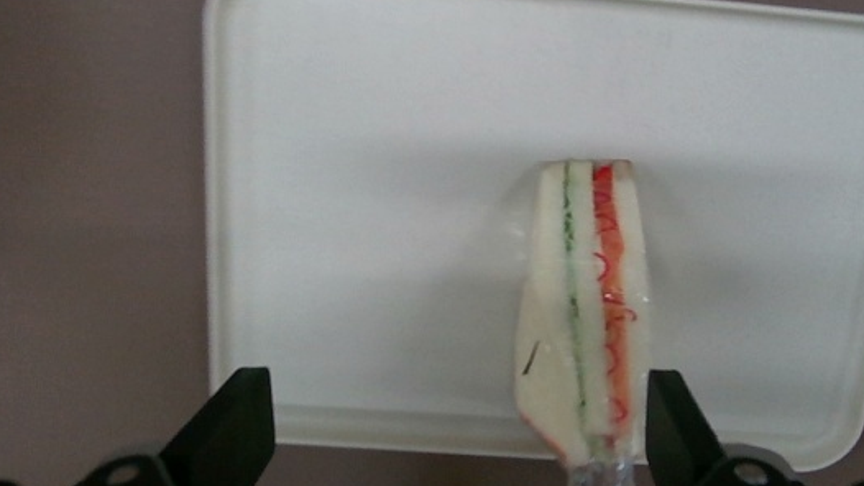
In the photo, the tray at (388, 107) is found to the left of the gripper.
